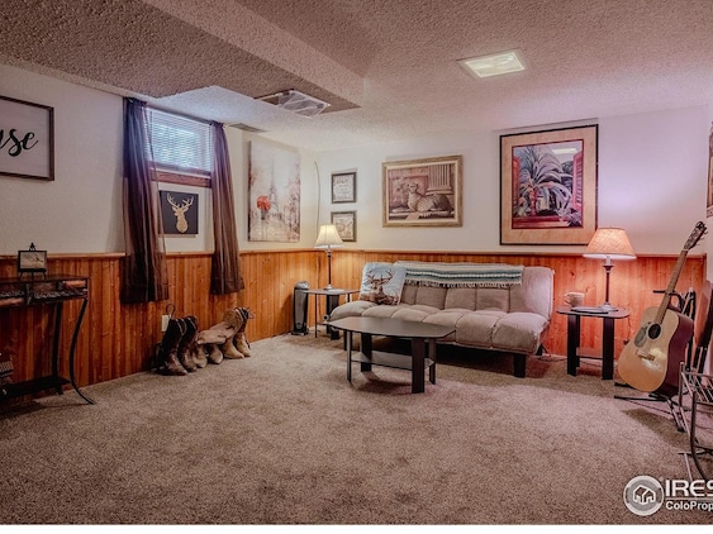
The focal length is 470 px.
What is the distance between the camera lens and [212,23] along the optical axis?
2308 millimetres

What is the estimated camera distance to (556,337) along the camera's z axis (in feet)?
15.1

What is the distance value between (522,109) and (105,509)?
4.14 m

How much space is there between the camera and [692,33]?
2573 millimetres

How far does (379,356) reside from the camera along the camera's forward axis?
377 centimetres

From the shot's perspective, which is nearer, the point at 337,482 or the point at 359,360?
the point at 337,482

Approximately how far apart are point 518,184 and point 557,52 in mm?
2005

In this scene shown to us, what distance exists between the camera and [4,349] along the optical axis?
10.5ft

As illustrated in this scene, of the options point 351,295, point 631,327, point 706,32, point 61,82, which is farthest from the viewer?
point 351,295

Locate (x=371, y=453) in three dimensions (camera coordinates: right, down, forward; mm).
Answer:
(80, 969, 2409)

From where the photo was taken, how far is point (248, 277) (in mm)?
5141

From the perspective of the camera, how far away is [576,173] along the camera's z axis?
447 cm

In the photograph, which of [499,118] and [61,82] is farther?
[499,118]

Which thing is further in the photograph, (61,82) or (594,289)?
(594,289)

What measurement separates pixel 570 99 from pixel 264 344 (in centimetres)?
376

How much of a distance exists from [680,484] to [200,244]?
416cm

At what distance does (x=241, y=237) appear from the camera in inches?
203

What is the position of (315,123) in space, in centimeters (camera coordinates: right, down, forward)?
(-41, -147, 478)

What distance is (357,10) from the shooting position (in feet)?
7.94

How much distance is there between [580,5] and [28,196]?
3.67 meters

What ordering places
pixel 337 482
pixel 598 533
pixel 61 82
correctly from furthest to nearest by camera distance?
pixel 61 82 > pixel 337 482 > pixel 598 533

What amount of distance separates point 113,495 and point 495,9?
115 inches

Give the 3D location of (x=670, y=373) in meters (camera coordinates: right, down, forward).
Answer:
(1.85, 0.63, 2.67)
